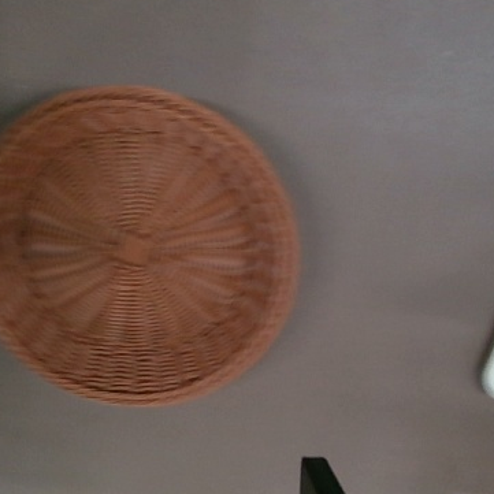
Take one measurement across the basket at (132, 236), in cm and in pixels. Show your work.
Real span ≈ 29.0 cm
Edges: (130, 86), (130, 404)
Span in pixels = 404 − 86 = 318 px
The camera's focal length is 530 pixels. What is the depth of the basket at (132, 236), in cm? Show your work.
Distance = focal length × real span / span in pixels = 530 × 29.0 / 318 = 48.3 cm
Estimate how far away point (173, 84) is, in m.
0.461
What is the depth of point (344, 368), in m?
0.558
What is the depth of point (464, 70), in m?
0.459
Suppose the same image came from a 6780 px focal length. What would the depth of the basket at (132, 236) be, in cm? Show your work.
Distance = focal length × real span / span in pixels = 6780 × 29.0 / 318 = 618.3 cm
